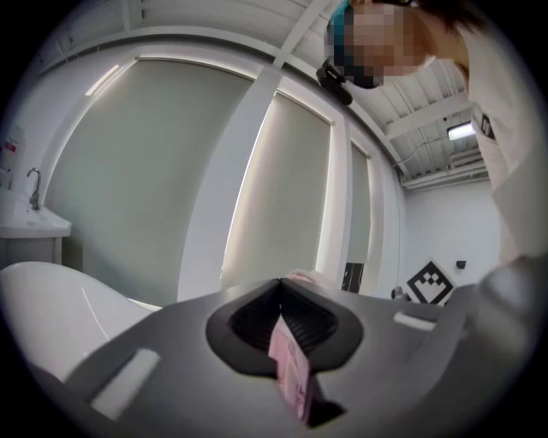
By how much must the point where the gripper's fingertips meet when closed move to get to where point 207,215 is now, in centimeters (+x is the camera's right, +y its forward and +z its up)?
(-35.6, 48.3, 6.1)

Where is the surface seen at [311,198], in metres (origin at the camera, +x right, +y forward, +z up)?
(0.285, 1.083, 0.152)

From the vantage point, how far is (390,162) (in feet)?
5.965

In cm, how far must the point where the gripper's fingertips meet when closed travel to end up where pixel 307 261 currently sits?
98.9

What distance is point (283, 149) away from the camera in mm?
1004

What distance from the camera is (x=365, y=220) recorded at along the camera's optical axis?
143.2 centimetres

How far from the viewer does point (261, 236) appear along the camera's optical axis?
2.836ft

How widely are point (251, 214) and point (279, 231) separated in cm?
23.8

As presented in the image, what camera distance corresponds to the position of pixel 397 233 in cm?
160.3

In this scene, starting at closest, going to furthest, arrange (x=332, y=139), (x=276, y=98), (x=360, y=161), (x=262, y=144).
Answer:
(x=262, y=144) < (x=276, y=98) < (x=332, y=139) < (x=360, y=161)

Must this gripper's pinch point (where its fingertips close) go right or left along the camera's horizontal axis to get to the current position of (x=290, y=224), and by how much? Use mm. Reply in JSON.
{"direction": "right", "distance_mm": 88}

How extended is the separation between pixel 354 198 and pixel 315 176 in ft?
2.035

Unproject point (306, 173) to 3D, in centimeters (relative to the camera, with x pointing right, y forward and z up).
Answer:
(25.4, 108.7, 38.1)

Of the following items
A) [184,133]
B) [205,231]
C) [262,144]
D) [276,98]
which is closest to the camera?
[205,231]

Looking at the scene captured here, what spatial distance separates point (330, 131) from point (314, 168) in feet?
2.194

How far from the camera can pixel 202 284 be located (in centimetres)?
54.4

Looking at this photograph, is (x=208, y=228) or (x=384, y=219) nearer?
(x=208, y=228)

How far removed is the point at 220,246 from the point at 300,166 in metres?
0.882

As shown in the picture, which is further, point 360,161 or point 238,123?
point 360,161

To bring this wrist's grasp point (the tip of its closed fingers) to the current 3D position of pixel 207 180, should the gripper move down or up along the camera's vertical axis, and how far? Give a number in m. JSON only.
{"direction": "up", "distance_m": 0.242}

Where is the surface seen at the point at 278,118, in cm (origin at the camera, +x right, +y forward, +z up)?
(0.6, 101.2, 89.7)

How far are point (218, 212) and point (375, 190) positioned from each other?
190.6cm

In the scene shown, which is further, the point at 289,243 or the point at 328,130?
the point at 328,130

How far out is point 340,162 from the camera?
114.3 centimetres

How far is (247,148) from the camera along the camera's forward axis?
713mm

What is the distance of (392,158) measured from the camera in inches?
70.40

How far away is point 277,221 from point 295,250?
271mm
